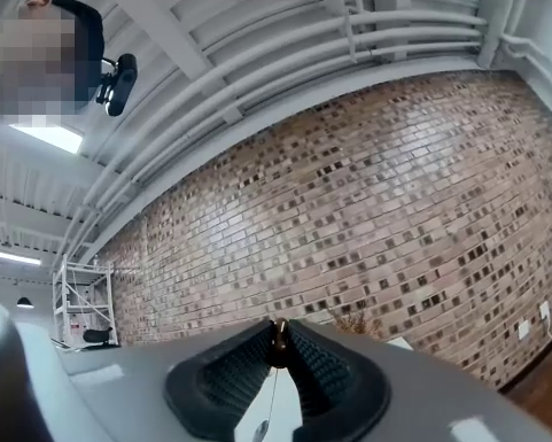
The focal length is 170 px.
In this image, pixel (242, 195) is behind pixel (434, 250) by roughly 51 cm.
In camera coordinates, pixel (297, 313) has a depth of 84 cm.
Going straight from pixel (173, 254) to pixel (434, 250) covers 175 cm.
From the lens, pixel (395, 138) is about 92 cm away.
